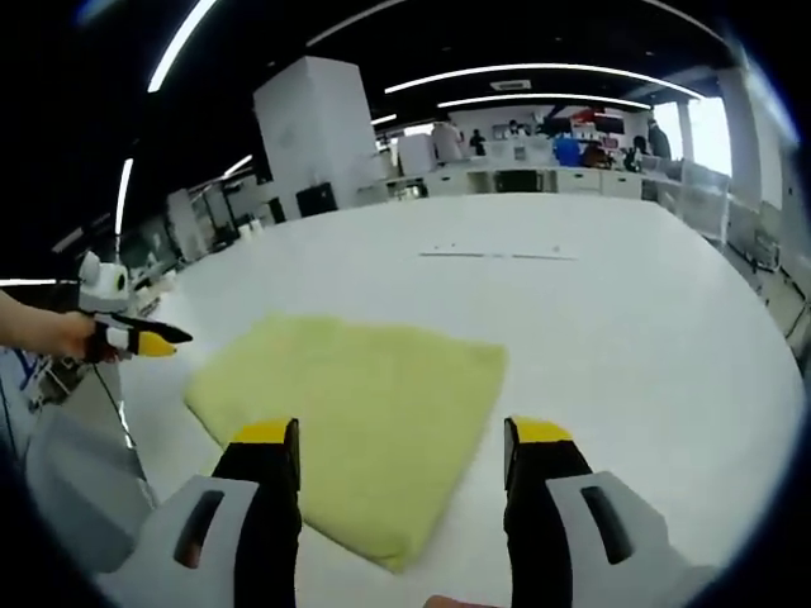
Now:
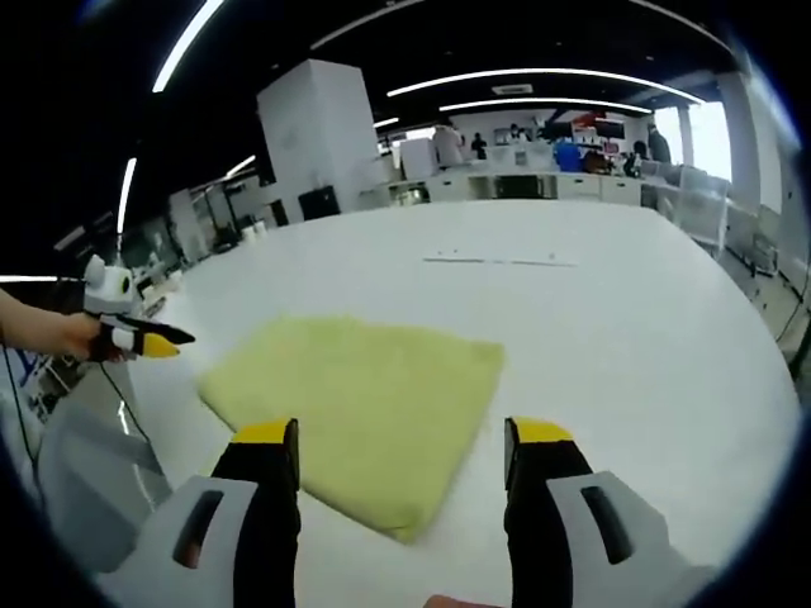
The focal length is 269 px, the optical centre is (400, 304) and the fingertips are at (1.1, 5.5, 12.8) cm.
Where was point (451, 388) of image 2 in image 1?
[449, 393]
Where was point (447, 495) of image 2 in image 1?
[448, 504]
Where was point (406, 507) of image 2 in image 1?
[397, 533]
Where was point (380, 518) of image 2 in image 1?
[372, 544]
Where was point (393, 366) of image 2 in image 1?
[385, 369]
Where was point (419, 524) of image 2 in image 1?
[409, 551]
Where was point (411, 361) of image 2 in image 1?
[404, 363]
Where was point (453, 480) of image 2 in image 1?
[454, 489]
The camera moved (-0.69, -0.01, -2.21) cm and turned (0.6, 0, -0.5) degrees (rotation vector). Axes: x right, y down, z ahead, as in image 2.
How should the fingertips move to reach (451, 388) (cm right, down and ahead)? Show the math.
Same point in image 1: (449, 393)
Lens distortion: small
Corrected for the turn = (449, 393) rotated by (-0.6, 0, 0.5) degrees = (448, 397)
Shift in y = 397 - 388 = 9 px, too small to triangulate
Estimated depth ≈ 24.1 cm
Right of the camera ≈ 4.8 cm
Down from the camera ≈ 7.9 cm
From the fingertips = (right, down, depth) - fingertips = (4.8, 7.9, 24.1) - (1.1, 5.5, 12.8) = (3.7, 2.4, 11.3) cm
Between the fingers? no
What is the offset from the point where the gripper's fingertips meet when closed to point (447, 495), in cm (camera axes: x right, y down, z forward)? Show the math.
Same point in image 1: (448, 504)
Lens distortion: too large to triangulate
Estimated depth ≈ 15.7 cm
Right of the camera ≈ 3.5 cm
Down from the camera ≈ 13.9 cm
From the fingertips = (right, down, depth) - fingertips = (3.5, 13.9, 15.7) - (1.1, 5.5, 12.8) = (2.4, 8.4, 2.9) cm
Between the fingers? no
